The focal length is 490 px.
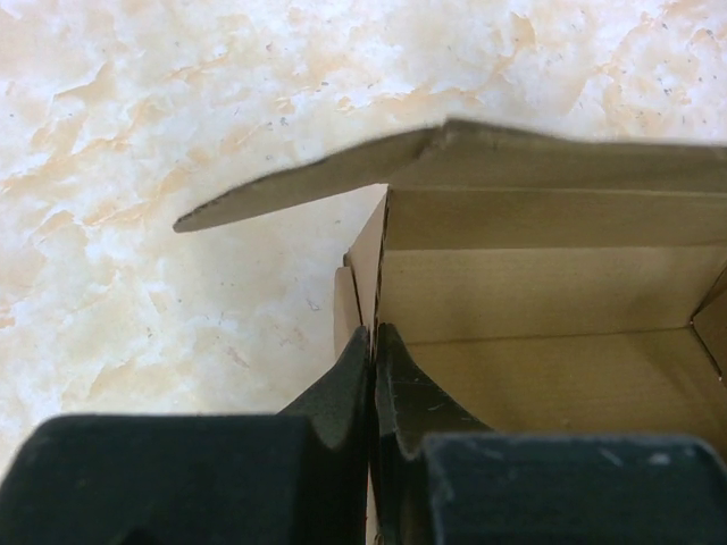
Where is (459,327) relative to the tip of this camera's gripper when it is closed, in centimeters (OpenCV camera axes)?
(4.0, 0.6, 7.6)

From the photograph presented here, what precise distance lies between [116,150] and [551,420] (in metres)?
0.224

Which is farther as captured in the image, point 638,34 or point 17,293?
point 638,34

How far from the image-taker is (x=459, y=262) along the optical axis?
20.5 centimetres

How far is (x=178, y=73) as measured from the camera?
228mm

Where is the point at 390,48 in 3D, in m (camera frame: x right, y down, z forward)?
(0.013, -0.113, 0.246)

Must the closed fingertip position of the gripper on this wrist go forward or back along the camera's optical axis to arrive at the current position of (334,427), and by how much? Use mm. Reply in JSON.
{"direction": "back", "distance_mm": 72}

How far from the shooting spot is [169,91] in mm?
226

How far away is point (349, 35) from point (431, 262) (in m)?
0.126

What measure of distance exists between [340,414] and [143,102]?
0.198 metres

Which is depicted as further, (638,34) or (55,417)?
(638,34)

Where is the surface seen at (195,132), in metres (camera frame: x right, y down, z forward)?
(-0.076, -0.064, 0.224)

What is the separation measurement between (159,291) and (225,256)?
3.1 cm

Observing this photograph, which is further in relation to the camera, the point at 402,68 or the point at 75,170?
the point at 402,68

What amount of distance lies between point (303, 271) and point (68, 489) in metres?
0.190

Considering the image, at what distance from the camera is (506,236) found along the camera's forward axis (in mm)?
188

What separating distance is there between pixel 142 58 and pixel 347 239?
0.413 feet

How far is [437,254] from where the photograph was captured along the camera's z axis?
20.1 centimetres

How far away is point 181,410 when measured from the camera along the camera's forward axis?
20.3 centimetres

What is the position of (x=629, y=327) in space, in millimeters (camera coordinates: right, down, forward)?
(129, 27, 233)

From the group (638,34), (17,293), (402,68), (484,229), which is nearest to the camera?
(484,229)

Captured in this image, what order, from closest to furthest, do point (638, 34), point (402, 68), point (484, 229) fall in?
point (484, 229)
point (402, 68)
point (638, 34)

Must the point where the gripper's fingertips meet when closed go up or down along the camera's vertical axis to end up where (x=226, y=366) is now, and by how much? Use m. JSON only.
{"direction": "down", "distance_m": 0.020}

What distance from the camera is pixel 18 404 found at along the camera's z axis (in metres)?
0.195

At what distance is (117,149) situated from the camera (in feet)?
0.716

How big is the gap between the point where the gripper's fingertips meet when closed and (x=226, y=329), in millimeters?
88

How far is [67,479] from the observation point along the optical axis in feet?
0.103
